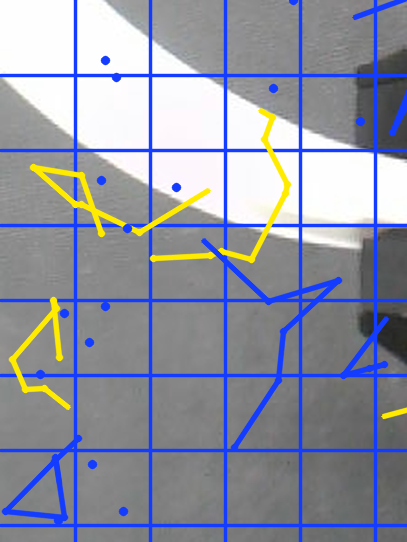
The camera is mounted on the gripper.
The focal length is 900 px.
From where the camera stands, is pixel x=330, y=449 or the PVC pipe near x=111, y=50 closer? the PVC pipe near x=111, y=50
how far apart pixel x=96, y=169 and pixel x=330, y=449 20.2 centimeters
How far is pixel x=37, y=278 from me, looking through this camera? 53.0 centimeters
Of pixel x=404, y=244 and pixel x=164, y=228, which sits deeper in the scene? pixel x=164, y=228
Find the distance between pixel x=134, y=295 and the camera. 48.7 centimeters
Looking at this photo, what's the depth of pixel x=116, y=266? 49.6 centimeters
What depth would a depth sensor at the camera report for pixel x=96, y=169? 50.7 centimeters
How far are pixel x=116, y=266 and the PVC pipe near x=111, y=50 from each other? 40.4 centimeters
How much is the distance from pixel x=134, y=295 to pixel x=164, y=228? 4.1 centimeters
